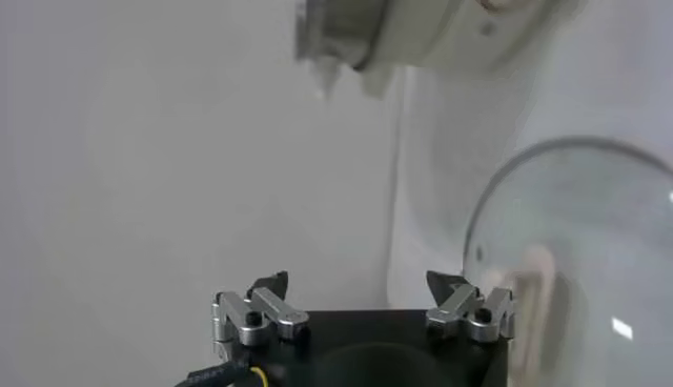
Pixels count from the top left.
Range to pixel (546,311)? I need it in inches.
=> 11.7
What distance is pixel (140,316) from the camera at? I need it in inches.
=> 26.6
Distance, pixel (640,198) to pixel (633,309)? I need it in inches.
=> 2.9
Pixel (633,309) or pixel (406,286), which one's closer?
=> pixel (633,309)
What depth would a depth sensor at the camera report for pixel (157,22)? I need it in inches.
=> 22.9
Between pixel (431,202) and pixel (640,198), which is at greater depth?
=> pixel (431,202)
